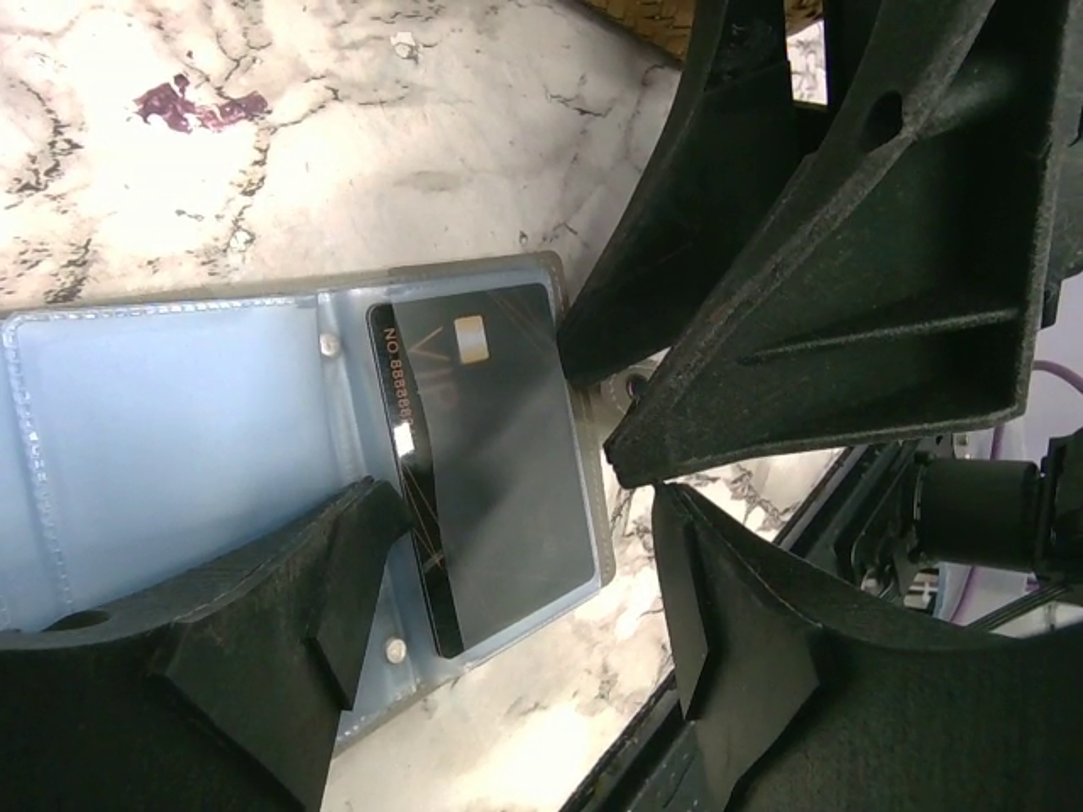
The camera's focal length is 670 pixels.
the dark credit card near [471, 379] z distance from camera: 0.163m.
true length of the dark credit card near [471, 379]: 0.084m.
